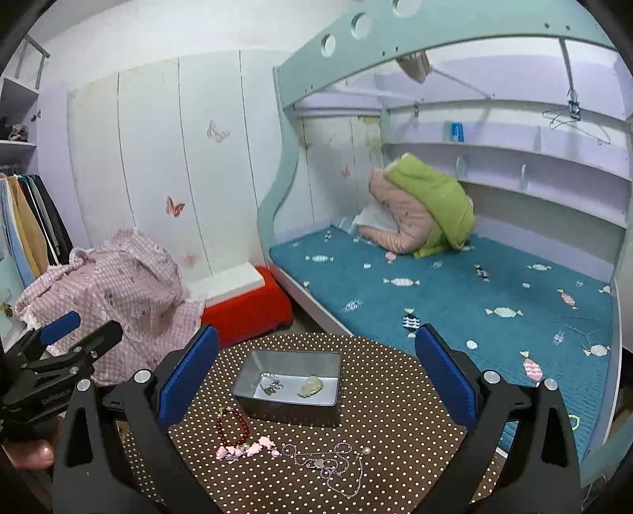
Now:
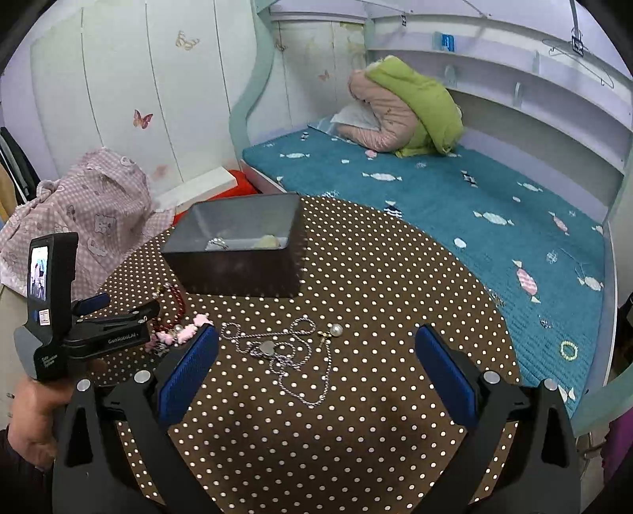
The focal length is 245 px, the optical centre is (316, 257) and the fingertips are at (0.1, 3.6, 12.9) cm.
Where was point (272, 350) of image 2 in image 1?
[322, 464]
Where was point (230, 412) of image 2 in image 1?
[291, 502]
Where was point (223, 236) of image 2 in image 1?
[274, 371]
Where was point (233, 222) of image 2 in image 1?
[283, 365]
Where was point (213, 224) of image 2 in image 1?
[266, 363]
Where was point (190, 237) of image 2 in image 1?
[248, 370]
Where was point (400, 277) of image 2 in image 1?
[419, 414]
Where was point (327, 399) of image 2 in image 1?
[359, 493]
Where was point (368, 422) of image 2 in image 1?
[387, 504]
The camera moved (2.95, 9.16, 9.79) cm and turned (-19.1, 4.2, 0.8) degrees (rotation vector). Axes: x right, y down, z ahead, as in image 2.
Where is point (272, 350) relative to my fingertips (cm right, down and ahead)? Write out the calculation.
Same point in image 1: (322, 464)
Lens distortion: too large to triangulate
Depth ≈ 19.8 cm
Right of the camera ≈ -3.8 cm
Down from the camera ≈ 8.0 cm
From the fingertips = (right, down, depth) - fingertips = (-3.8, 8.0, 19.8) - (0.1, 3.6, 12.9) = (-3.9, 4.4, 6.9) cm
Between the fingers? no
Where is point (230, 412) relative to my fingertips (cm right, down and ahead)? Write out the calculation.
Same point in image 1: (291, 502)
Lens distortion: too large to triangulate
Depth ≈ 16.6 cm
Right of the camera ≈ -7.2 cm
Down from the camera ≈ 13.0 cm
From the fingertips = (right, down, depth) - fingertips = (-7.2, 13.0, 16.6) - (0.1, 3.6, 12.9) = (-7.3, 9.4, 3.7) cm
Between the fingers? no
